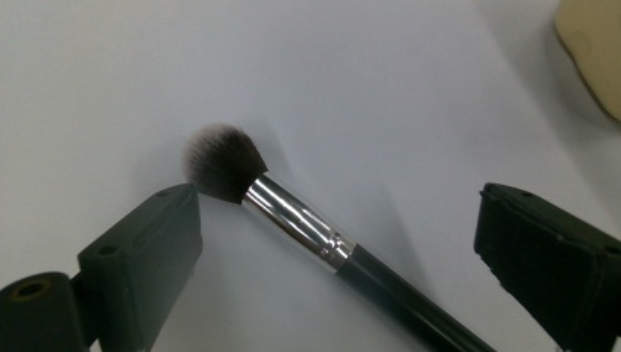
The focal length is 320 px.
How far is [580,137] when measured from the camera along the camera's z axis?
0.511 ft

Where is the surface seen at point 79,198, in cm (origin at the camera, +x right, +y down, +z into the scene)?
(-11.6, 1.2, 15.9)

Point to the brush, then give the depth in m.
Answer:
[293,220], 0.135 m

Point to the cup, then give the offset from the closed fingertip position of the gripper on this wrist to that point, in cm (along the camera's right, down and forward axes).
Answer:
(593,50), offset (12.3, -6.4, 3.5)

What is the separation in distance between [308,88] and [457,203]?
0.308 feet

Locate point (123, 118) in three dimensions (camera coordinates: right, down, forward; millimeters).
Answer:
(-99, -30, 168)

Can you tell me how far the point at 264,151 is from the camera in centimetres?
16.1

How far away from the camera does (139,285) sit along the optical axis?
0.198 ft

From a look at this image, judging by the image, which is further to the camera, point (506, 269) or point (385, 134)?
point (385, 134)

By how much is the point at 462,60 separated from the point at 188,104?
0.147m

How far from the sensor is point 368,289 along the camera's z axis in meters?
0.131

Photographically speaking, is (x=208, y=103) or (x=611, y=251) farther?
(x=208, y=103)

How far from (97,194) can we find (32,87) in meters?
0.075

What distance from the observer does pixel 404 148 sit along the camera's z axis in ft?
0.519

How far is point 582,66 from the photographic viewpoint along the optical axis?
15.6 cm

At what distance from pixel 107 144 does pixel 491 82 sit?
0.202 m

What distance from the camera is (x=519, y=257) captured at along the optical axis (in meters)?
0.079

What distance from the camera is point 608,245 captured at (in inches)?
2.42

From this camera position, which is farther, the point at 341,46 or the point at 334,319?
the point at 341,46
